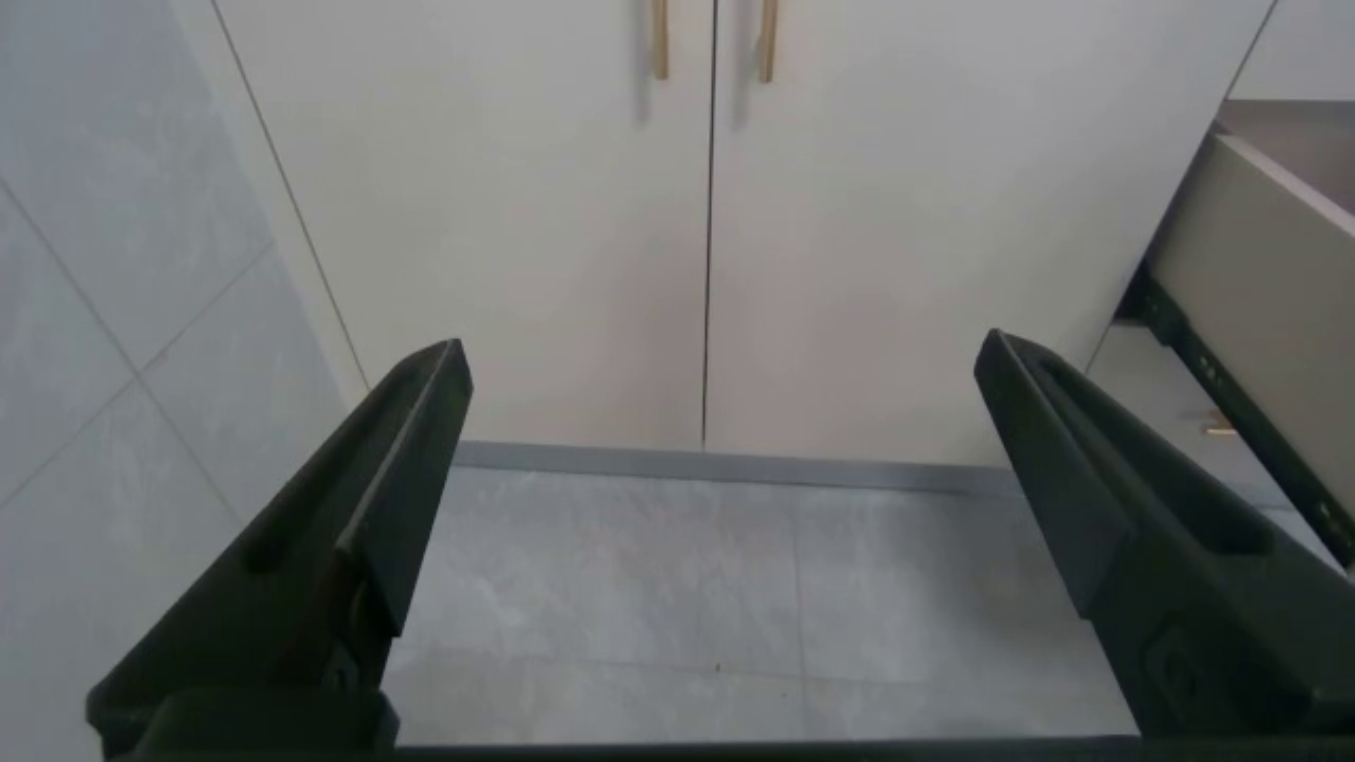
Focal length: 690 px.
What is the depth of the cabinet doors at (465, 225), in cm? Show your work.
Real size ≈ 41.2 cm
Edges: (305, 225), (706, 225)
Apparent size = 706 - 305 = 401 px
Distance from the camera = focal length · real size / apparent size = 690 · 41.2 / 401 = 70.9 cm
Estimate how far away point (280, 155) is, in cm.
65.2
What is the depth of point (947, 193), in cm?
62.6
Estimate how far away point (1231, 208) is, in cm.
56.5
